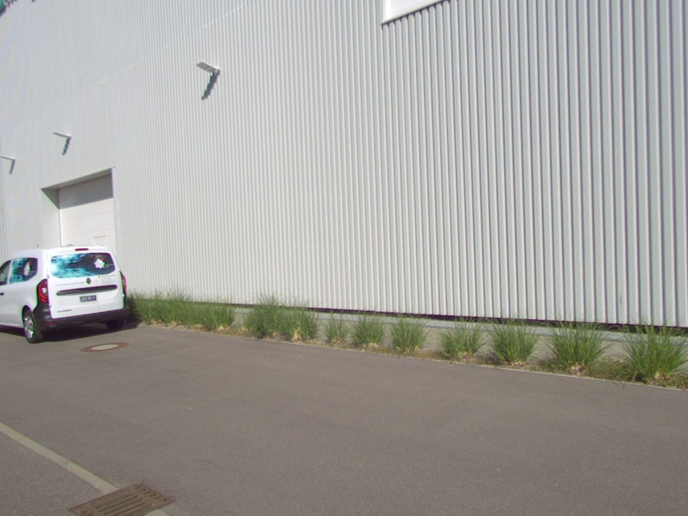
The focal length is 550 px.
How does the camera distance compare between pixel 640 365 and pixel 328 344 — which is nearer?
pixel 640 365

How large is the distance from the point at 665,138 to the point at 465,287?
366 centimetres

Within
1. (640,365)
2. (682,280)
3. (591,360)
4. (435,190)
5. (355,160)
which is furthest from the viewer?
(355,160)

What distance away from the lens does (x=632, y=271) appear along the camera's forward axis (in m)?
7.79

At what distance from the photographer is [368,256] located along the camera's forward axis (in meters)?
10.9

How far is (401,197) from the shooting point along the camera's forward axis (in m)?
10.4

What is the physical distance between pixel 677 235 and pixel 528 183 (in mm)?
2177

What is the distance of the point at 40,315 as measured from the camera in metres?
10.00

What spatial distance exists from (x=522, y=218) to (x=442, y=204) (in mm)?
1513

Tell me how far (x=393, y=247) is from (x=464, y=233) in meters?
1.54

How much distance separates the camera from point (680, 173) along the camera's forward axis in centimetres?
735

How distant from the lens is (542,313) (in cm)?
862

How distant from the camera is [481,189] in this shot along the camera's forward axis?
9235mm

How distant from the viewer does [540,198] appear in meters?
8.57

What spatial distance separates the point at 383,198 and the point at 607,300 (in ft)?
14.4

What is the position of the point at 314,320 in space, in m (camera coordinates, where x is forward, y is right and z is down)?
(8.87, -0.47, 0.99)

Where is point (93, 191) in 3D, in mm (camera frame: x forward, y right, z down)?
(20479, -9425, -2417)

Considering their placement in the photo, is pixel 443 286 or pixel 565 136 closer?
pixel 565 136

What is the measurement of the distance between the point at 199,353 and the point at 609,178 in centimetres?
660

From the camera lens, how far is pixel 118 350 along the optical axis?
9.41 meters

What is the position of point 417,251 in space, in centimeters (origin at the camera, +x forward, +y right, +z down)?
(1014, 137, -11)

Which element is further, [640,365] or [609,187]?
[609,187]

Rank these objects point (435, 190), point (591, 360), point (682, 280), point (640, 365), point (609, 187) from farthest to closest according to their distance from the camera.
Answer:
point (435, 190)
point (609, 187)
point (682, 280)
point (591, 360)
point (640, 365)
